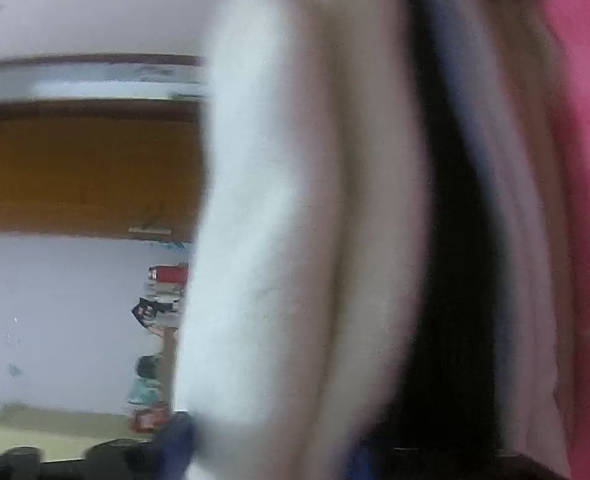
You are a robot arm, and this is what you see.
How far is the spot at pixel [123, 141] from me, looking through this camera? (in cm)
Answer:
Approximately 232.5cm
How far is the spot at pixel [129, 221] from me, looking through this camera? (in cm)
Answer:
Approximately 210.3cm
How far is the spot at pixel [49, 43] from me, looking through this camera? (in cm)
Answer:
Approximately 150.4cm
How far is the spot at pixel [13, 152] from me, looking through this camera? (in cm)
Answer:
Approximately 218.0cm
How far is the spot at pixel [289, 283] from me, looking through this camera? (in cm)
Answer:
Approximately 10.4cm
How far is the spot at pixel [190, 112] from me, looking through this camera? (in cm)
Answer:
Approximately 250.3cm
